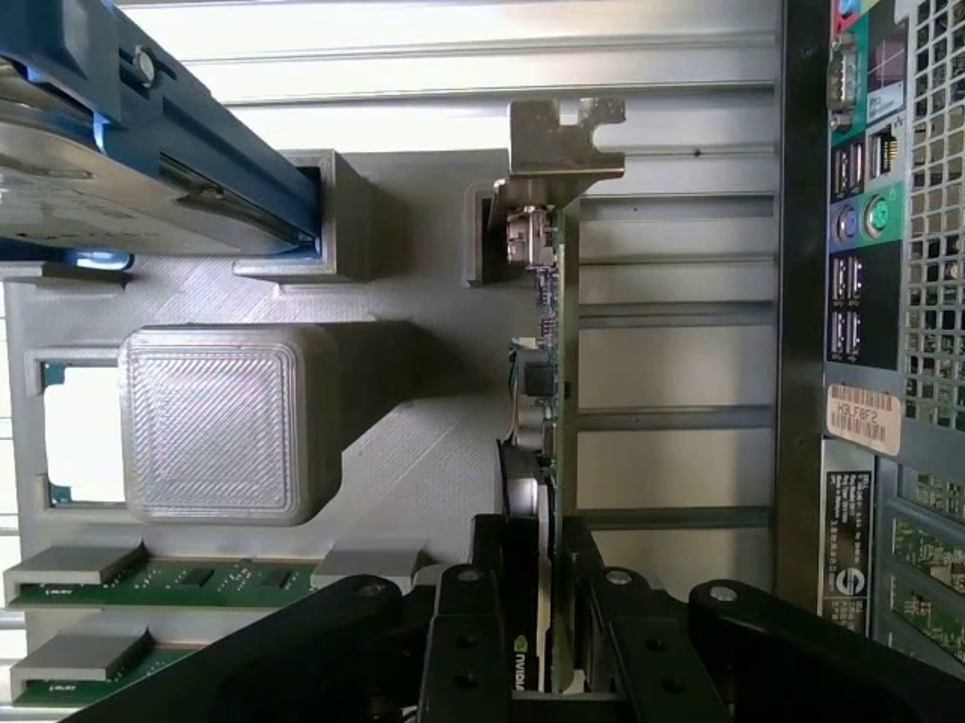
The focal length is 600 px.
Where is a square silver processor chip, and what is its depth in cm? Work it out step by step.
Pixel: (229, 407)
Edges: (228, 325), (231, 522)
Span in the image = √((231 - 228)² + (522 - 325)²) = 197 px
Real span ≈ 2.8 cm
Distance from the camera = focal length × real span / span in the image = 600 × 2.8 / 197 = 8.5 cm
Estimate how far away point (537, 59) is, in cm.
21.9
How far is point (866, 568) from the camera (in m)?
0.21
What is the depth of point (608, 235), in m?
0.22
